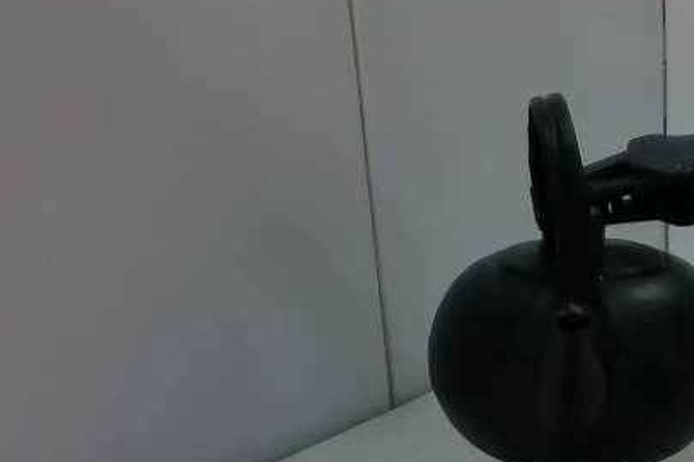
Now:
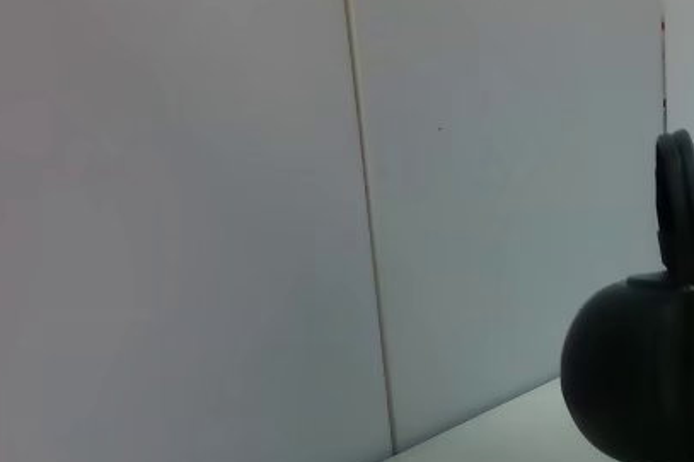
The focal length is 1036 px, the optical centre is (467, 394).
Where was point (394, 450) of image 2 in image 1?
[393, 404]
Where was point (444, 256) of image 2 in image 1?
[442, 212]
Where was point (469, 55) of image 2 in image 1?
[468, 9]
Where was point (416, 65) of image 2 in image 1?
[415, 18]
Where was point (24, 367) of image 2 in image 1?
[28, 315]
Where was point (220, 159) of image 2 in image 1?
[220, 111]
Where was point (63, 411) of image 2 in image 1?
[66, 359]
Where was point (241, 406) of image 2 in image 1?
[241, 358]
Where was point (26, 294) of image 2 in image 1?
[29, 242]
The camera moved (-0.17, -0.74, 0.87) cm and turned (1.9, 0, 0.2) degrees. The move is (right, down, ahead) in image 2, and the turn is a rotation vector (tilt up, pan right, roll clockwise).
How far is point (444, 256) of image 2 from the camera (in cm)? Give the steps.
Match in image 1: (442, 212)
Lens distortion: small
With the camera's turn undone = (442, 212) rotated by (-1.9, 0, -0.2) degrees = (442, 247)
Disparity in y = 247 - 256 = -9 px, too small to triangulate
Depth by eye ~ 71.5 cm
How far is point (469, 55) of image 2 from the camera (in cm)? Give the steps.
Match in image 1: (468, 9)
Lens distortion: small
With the camera's turn undone = (468, 9) rotated by (-1.9, 0, -0.2) degrees = (467, 48)
Disparity in y = 48 - 55 = -7 px, too small to triangulate
Depth by eye ~ 71.2 cm
